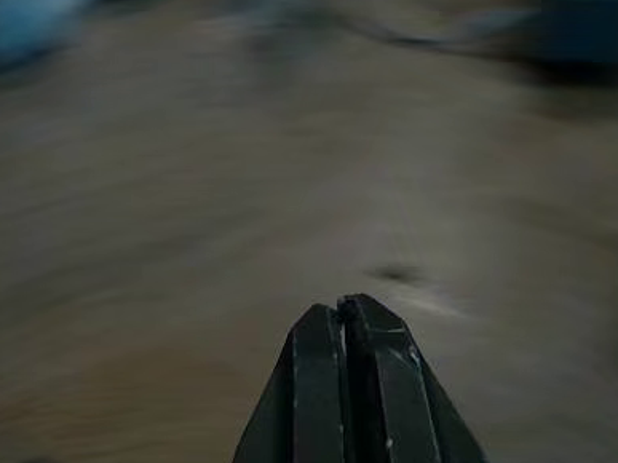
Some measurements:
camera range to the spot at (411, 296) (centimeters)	18.6
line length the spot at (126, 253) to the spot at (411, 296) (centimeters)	9.4
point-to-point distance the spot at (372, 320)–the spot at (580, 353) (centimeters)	9.3
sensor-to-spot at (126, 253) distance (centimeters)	21.4
